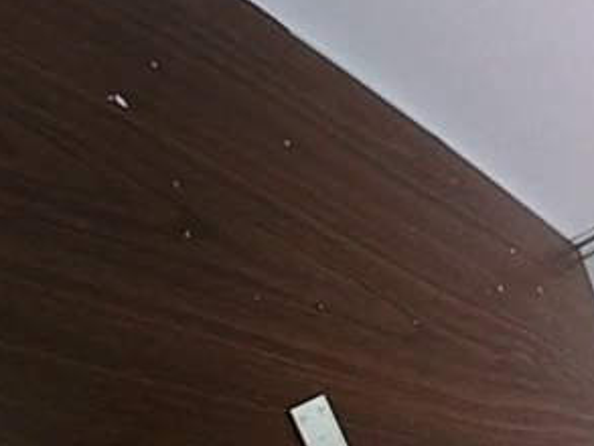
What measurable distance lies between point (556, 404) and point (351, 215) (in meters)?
0.300

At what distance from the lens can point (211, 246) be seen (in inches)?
14.04

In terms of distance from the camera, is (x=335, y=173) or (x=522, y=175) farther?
(x=522, y=175)

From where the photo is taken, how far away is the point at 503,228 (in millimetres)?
713

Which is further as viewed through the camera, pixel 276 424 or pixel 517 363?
pixel 517 363

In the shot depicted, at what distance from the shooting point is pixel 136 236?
319 mm

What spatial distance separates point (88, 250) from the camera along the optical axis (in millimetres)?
293

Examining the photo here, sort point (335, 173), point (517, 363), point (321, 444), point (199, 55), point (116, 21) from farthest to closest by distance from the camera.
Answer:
1. point (517, 363)
2. point (335, 173)
3. point (199, 55)
4. point (116, 21)
5. point (321, 444)

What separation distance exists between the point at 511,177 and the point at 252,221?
0.504 m

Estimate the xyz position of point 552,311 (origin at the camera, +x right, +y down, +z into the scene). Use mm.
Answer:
(280, 97, 709)

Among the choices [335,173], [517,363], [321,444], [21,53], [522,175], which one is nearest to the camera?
[21,53]

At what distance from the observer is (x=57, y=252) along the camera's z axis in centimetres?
28.0

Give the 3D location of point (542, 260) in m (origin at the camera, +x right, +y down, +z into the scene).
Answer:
(0.286, 0.044, 0.762)

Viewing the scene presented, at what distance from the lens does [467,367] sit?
50.0 centimetres

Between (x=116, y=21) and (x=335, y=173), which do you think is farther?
(x=335, y=173)

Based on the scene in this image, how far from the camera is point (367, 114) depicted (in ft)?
1.924

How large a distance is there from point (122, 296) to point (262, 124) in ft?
0.627

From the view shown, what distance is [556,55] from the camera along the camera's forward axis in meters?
0.644

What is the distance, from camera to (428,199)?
23.32 inches

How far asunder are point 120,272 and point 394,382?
0.201 metres

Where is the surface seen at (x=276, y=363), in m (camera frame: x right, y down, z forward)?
(-0.010, 0.073, 0.350)

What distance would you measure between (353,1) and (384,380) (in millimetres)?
323

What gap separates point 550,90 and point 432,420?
410 millimetres
